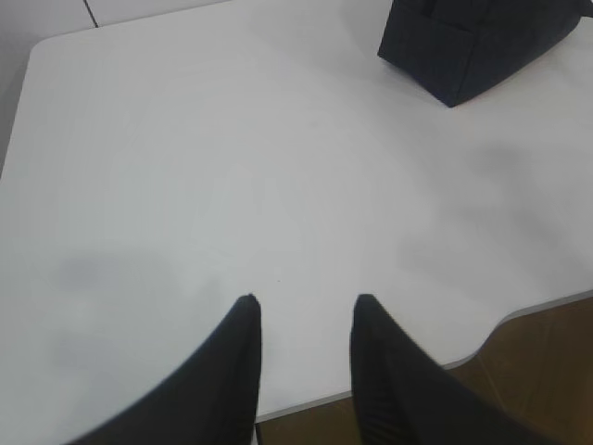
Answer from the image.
The surface at (321, 384) and the surface at (537, 93) sit about 36.1 cm from each other.
The surface at (376, 111) is more remote from the camera than the surface at (12, 423) by 16.2 cm.
Going straight from the surface at (200, 89) to the surface at (233, 158) covers 12.8 cm.
In the real scene, the surface at (240, 78) and the surface at (12, 423) are separated by 39.3 cm, point to point.
